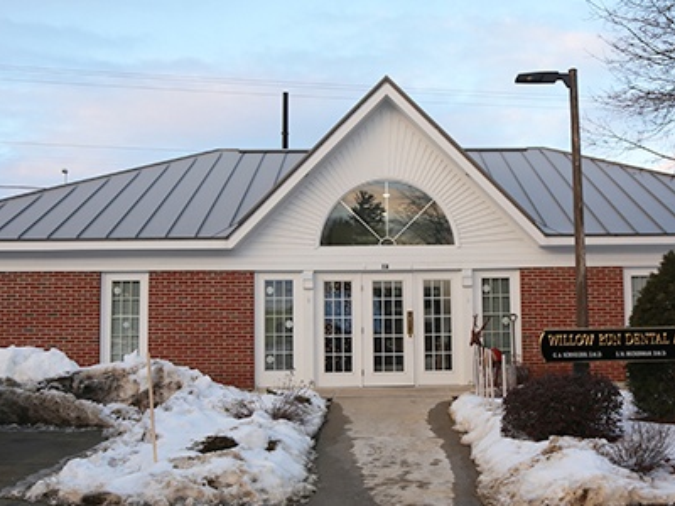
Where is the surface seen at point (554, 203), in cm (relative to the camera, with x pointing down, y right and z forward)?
(-105, 455, 1577)

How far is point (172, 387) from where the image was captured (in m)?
11.9

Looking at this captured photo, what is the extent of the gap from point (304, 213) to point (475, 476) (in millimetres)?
7744

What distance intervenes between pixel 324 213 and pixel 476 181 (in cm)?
297

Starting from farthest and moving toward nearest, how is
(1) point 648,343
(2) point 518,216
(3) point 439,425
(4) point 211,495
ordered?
(2) point 518,216 → (3) point 439,425 → (1) point 648,343 → (4) point 211,495

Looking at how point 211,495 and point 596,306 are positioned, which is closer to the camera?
point 211,495

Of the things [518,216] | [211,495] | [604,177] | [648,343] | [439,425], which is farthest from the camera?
[604,177]

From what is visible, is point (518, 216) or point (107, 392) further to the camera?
point (518, 216)

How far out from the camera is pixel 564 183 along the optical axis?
56.4 feet

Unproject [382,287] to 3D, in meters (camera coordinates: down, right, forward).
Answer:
(0.67, 0.87, 14.73)

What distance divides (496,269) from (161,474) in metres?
8.90

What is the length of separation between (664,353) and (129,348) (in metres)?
9.93

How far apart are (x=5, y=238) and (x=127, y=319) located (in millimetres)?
2643

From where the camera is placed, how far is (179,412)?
32.9ft

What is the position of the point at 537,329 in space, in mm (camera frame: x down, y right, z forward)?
(1476, 3843, 14466)

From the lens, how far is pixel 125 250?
1469 cm

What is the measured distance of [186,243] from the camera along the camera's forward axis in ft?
47.3

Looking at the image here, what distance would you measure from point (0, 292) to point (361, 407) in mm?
7448

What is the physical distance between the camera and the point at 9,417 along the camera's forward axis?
1104 centimetres

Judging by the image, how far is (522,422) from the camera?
28.0 ft

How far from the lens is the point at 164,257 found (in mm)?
14831

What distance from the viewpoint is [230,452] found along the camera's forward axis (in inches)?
307

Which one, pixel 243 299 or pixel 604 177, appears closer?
pixel 243 299
